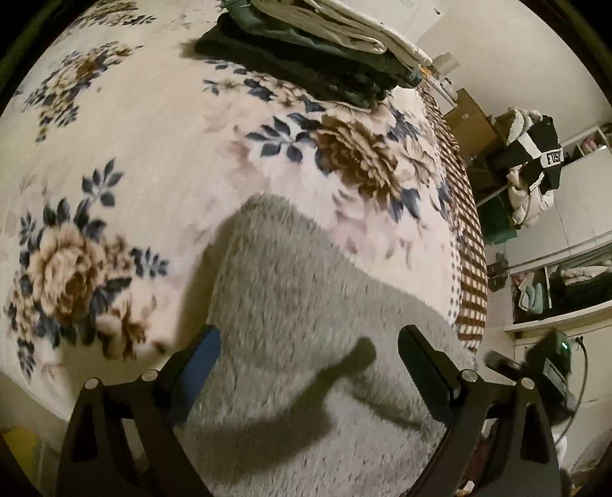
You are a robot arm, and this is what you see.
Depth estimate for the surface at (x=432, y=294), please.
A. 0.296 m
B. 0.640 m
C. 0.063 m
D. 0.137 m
A
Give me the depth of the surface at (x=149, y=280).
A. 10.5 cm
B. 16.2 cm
B
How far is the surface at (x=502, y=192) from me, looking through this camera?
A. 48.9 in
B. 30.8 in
A
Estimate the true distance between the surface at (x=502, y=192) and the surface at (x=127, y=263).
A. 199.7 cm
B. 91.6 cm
A
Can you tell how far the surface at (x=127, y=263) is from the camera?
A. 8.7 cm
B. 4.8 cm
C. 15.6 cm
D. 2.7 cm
C
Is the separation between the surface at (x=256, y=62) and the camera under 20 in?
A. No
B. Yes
B
